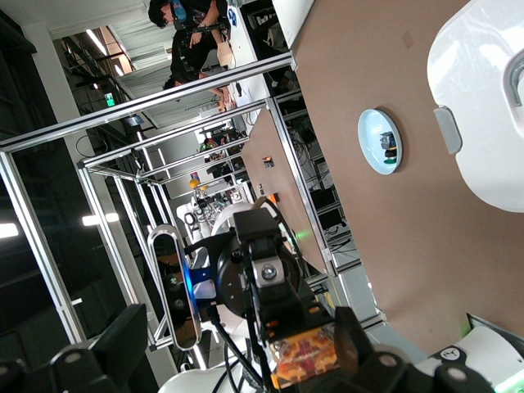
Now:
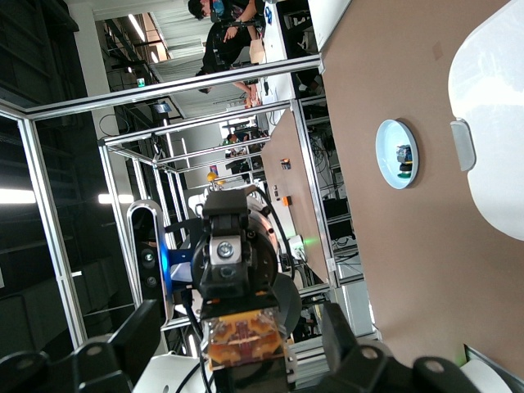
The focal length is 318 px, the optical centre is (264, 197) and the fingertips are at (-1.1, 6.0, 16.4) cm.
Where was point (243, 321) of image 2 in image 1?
[306, 339]
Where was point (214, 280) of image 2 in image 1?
[264, 302]
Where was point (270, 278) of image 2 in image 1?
[295, 286]
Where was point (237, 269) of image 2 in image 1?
[282, 288]
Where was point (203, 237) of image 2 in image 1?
[224, 255]
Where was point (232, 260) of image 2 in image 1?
[277, 281]
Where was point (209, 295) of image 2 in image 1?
[267, 319]
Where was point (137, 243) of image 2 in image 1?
[161, 269]
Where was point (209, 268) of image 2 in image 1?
[256, 291]
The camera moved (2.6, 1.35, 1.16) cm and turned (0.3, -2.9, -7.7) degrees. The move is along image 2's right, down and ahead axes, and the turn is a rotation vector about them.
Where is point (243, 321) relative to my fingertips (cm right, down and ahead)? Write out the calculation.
Match in image 1: (306, 339)
Lens distortion: small
Corrected for the turn = (306, 339) rotated by (-0.3, 2.9, 7.7) degrees = (303, 347)
Parallax in x = 303 - 243 = 60 px
Pixels from centre = 303 - 264 = 39 px
Depth = (focal length * move right - pixels from centre * move ahead) / parallax = (318 * 2.6 - 39 * 1.16) / 60 = (826.8 - 45.24) / 60 = 781.56 / 60 = 13.0 cm
Right of the camera = (x - centre x) * depth / focal length = (243 - 264) * 13.0 / 318 = -0.9 cm
Down from the camera = (y - centre y) * depth / focal length = (321 - 197) * 13.0 / 318 = 5.1 cm
Offset = (right, down, depth) - fingertips = (-0.9, 5.1, 13.0) - (-1.1, 6.0, 16.4) = (0.2, -0.9, -3.4) cm
Between the fingers? maybe
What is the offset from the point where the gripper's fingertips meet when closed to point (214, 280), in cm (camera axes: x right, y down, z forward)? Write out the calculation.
Match in image 1: (264, 302)
Lens distortion: small
Corrected for the turn = (264, 302) rotated by (-0.3, 2.9, 7.7) degrees = (266, 304)
Parallax in x = 266 - 214 = 52 px
Pixels from centre = 266 - 264 = 2 px
Depth = (focal length * move right - pixels from centre * move ahead) / parallax = (318 * 2.6 - 2 * 1.16) / 52 = (826.8 - 2.32) / 52 = 824.48 / 52 = 15.9 cm
Right of the camera = (x - centre x) * depth / focal length = (214 - 264) * 15.9 / 318 = -2.5 cm
Down from the camera = (y - centre y) * depth / focal length = (280 - 197) * 15.9 / 318 = 4.2 cm
Offset = (right, down, depth) - fingertips = (-2.5, 4.2, 15.9) - (-1.1, 6.0, 16.4) = (-1.4, -1.8, -0.5) cm
Between the fingers? no
